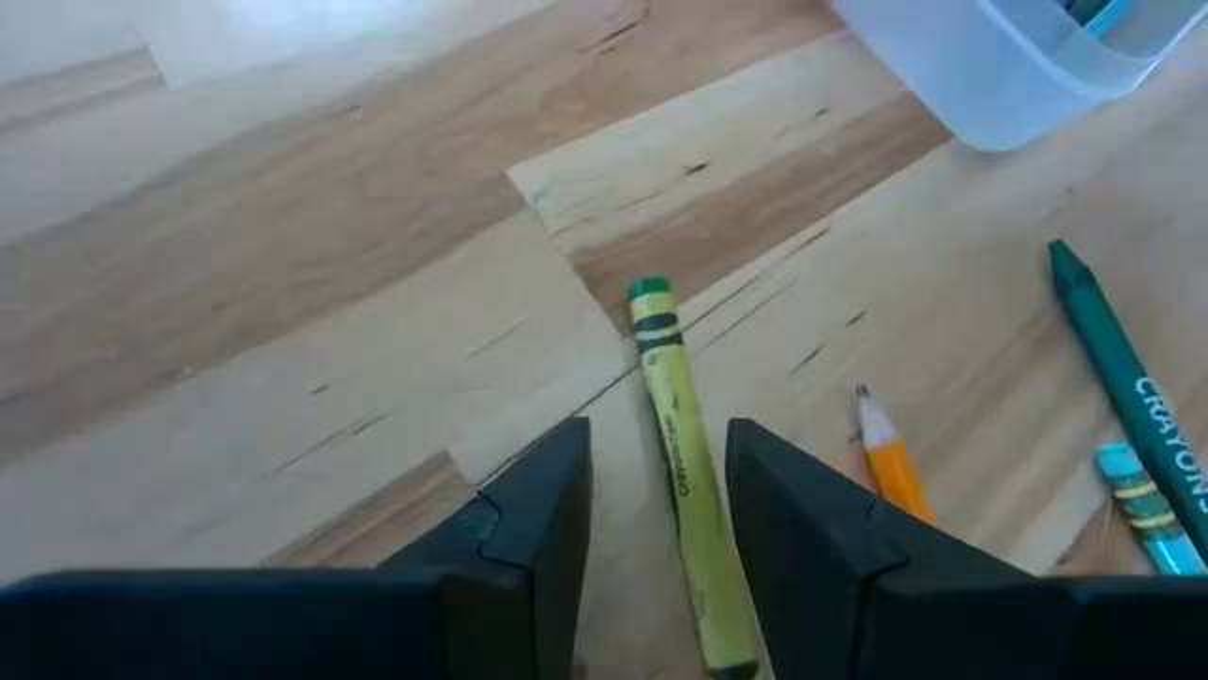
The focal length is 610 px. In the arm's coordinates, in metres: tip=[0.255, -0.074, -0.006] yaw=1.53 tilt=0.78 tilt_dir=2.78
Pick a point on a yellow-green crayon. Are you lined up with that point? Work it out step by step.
Yellow-green crayon: at (680, 475)
Spot straight below the gripper: (665, 452)
Offset right in the image ≈ -0.001 m
Offset up in the image ≈ -0.005 m
Image right, in the arm's axes = (cos(yaw), sin(yaw)) = (cos(1.53), sin(1.53)) = (0.041, 0.999)
Image up, in the arm's axes = (-sin(yaw), cos(yaw)) = (-0.999, 0.041)
Move = offset right × image right + offset up × image up = -0.001 × (0.041, 0.999) + (-0.005) × (-0.999, 0.041) = (0.005, -0.001) m
Target = tip + move = (0.255, -0.074) + (0.005, -0.001) = (0.260, -0.075) m
Length of the move = √(0.005² + (-0.001)²) = 0.005 m
Lined up (within 0.02 m)? 0.005 < 0.02, so yes
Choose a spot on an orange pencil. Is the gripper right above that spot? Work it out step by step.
Orange pencil: at (888, 465)
Spot straight below the gripper: (665, 452)
Offset right in the image ≈ 0.040 m
Offset up in the image ≈ -0.002 m
Image right, in the arm's axes = (cos(yaw), sin(yaw)) = (cos(1.53), sin(1.53)) = (0.041, 0.999)
Image up, in the arm's axes = (-sin(yaw), cos(yaw)) = (-0.999, 0.041)
Move = offset right × image right + offset up × image up = 0.040 × (0.041, 0.999) + (-0.002) × (-0.999, 0.041) = (0.004, 0.040) m
Target = tip + move = (0.255, -0.074) + (0.004, 0.040) = (0.259, -0.034) m
Length of the move = √(0.004² + 0.040²) = 0.040 m
Lined up (within 0.02 m)? 0.040 ≥ 0.02, so no
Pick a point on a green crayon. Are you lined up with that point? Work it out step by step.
Green crayon: at (1114, 359)
Spot straight below the gripper: (665, 452)
Offset right in the image ≈ 0.097 m
Offset up in the image ≈ 0.022 m
Image right, in the arm's axes = (cos(yaw), sin(yaw)) = (cos(1.53), sin(1.53)) = (0.041, 0.999)
Image up, in the arm's axes = (-sin(yaw), cos(yaw)) = (-0.999, 0.041)
Move = offset right × image right + offset up × image up = 0.097 × (0.041, 0.999) + 0.022 × (-0.999, 0.041) = (-0.018, 0.098) m
Target = tip + move = (0.255, -0.074) + (-0.018, 0.098) = (0.237, 0.024) m
Length of the move = √((-0.018)² + 0.098²) = 0.100 m
Lined up (within 0.02 m)? 0.100 ≥ 0.02, so no
